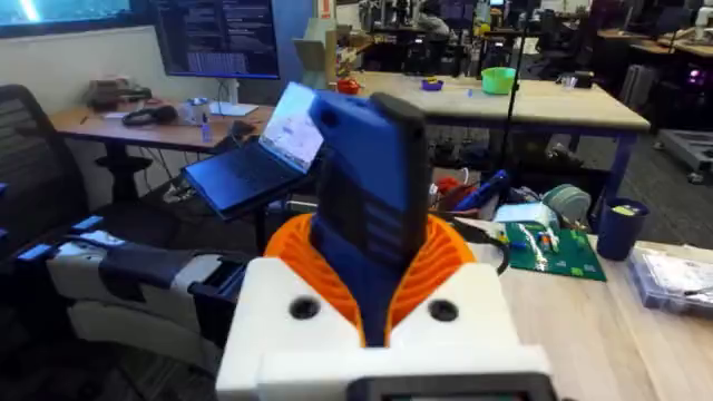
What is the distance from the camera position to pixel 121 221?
172.6cm

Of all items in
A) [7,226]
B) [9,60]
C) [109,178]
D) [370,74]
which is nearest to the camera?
[7,226]

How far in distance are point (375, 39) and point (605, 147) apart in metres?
2.33

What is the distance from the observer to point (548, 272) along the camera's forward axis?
0.73 metres

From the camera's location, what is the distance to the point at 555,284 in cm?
70.2

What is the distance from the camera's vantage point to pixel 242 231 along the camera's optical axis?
2.35 meters

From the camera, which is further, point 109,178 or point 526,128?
point 109,178

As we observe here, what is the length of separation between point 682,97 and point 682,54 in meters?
0.54

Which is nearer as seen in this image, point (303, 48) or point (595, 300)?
point (595, 300)

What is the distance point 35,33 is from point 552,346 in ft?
7.82

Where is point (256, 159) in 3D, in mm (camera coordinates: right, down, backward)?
(-305, -102, -1188)

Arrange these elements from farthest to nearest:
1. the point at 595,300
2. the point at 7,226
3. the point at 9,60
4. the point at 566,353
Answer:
the point at 9,60 > the point at 7,226 > the point at 595,300 > the point at 566,353

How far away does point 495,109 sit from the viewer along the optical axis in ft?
6.84

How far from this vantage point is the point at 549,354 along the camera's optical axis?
1.860 feet

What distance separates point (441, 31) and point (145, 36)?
2542 mm

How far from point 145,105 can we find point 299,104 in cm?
126.4

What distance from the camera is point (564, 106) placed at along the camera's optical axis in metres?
2.15

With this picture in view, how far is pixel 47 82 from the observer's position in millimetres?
1924

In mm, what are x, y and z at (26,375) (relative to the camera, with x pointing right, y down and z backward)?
(-1224, 663, -1486)

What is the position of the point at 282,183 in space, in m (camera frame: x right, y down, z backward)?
(-0.205, -0.030, -1.056)

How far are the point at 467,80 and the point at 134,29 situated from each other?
205.6 cm

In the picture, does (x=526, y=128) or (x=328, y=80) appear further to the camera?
(x=328, y=80)

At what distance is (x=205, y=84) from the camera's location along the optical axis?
9.538 feet
